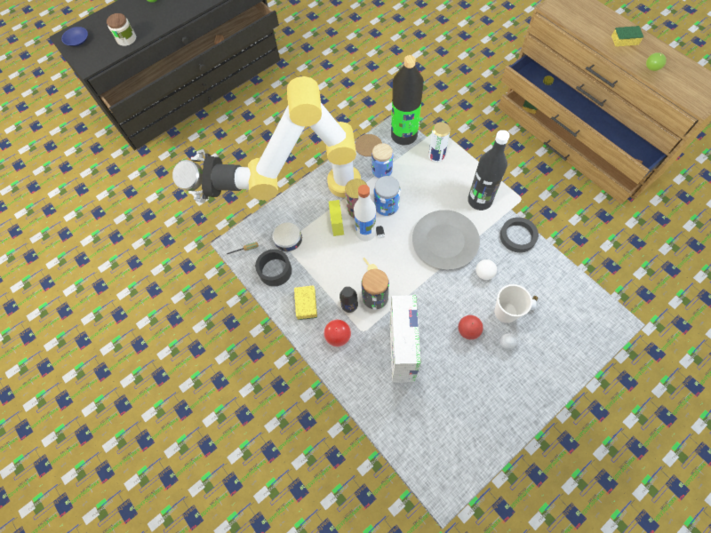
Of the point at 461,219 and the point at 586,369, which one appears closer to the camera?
the point at 586,369

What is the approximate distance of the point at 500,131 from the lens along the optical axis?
4.052ft

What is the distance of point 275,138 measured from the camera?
49.27 inches

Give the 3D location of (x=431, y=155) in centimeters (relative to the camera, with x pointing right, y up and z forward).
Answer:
(23.8, 34.7, 154.8)

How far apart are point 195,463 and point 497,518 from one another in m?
1.086

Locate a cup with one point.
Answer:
(512, 303)

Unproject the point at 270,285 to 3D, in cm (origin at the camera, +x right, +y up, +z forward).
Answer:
(-24.3, -5.5, 141.0)

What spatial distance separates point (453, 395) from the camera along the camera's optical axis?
49.95 inches

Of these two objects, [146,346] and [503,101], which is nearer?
[146,346]

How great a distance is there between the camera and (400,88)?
138.9cm

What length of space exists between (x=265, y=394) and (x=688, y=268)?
5.875ft

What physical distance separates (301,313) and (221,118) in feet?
4.950

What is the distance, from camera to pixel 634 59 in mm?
1835

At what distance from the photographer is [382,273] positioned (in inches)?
50.39

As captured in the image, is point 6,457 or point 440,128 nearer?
point 440,128

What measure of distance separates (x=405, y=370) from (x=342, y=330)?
212 millimetres

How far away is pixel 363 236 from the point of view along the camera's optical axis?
1438 millimetres

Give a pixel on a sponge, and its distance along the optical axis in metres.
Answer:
[305,302], 1.357 metres

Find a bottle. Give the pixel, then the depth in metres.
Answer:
[348, 299], 1.300 metres

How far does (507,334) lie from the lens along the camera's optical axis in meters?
1.294

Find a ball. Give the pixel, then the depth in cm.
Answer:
(486, 269), 135.1 cm
